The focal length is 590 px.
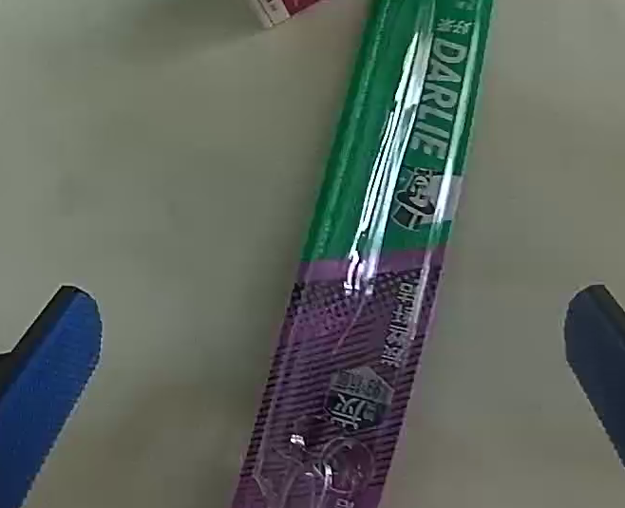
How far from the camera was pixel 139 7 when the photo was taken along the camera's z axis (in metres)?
0.21

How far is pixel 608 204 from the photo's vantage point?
0.16 meters

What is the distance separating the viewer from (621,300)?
6.16 inches

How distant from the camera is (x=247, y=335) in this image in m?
0.18

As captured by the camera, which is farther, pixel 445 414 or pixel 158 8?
pixel 158 8

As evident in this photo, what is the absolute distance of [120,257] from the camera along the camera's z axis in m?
0.20

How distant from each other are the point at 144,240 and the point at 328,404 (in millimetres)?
82

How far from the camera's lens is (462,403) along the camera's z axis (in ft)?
0.54

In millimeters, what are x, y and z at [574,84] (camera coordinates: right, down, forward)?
(84, -51, 167)

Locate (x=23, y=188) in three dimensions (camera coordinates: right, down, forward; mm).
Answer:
(-114, -22, 210)

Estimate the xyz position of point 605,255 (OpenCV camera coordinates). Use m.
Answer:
(0.087, 0.003, 0.159)

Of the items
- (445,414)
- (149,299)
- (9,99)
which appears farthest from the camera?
(9,99)

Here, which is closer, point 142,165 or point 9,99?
point 142,165

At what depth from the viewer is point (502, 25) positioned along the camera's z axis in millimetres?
175

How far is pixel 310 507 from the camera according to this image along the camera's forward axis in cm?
16.2

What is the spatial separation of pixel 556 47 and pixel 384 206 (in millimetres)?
78

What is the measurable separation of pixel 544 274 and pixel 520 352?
24 millimetres

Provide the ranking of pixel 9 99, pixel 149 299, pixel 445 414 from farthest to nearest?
1. pixel 9 99
2. pixel 149 299
3. pixel 445 414

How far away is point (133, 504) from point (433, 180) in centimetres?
14.7

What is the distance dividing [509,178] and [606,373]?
0.285 feet

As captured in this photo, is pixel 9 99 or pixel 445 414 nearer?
pixel 445 414

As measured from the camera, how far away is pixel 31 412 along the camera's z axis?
0.288 ft
